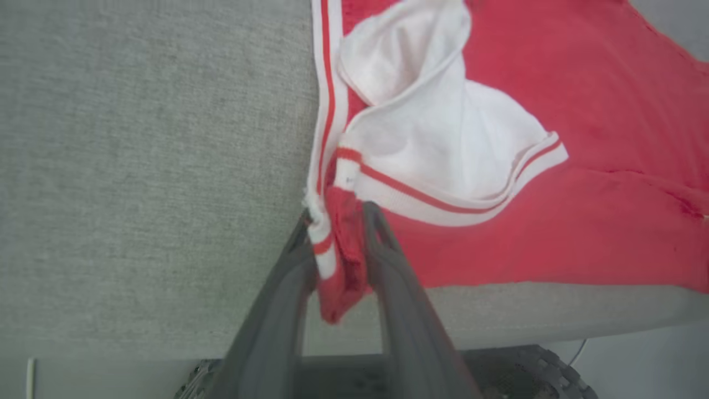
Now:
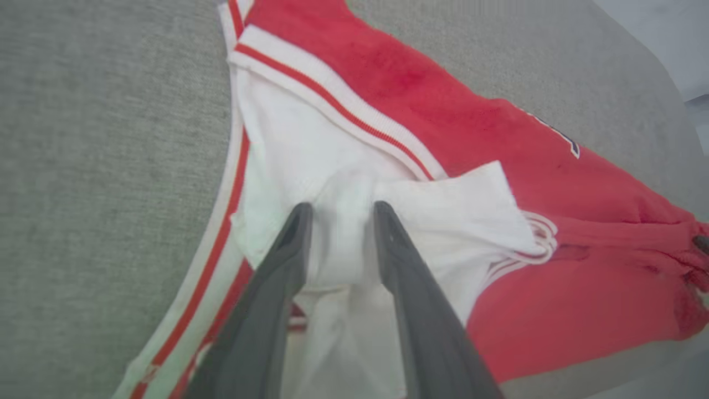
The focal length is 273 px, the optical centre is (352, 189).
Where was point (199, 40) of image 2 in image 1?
out of view
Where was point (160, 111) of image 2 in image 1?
[253, 21]
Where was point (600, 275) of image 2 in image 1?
[637, 206]
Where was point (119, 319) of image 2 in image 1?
[227, 186]
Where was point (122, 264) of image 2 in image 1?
[229, 142]
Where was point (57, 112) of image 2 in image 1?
[173, 17]
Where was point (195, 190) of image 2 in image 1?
[282, 88]
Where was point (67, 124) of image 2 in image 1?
[182, 28]
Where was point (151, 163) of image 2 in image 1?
[248, 63]
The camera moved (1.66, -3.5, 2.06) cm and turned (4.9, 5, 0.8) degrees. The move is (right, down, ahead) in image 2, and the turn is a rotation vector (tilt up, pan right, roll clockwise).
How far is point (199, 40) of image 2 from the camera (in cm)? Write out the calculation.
Match in image 1: out of view, so can't triangulate
Estimated depth: about 11.3 cm
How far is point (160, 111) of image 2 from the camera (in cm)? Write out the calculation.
Match in image 1: (253, 21)
Lens distortion: small
Without the rotation = (253, 21) rotated by (-4.9, -5, -0.8) degrees = (228, 48)
Disparity in x = 228 - 160 = 68 px
Pixels from centre = 228 - 352 = -124 px
Depth = (focal length * move right - pixels from centre * move ahead) / disparity = (273 * 1.66 - (-124) * 2.06) / 68 = (453.18 - (-255.44)) / 68 = 708.62 / 68 = 10.4 cm
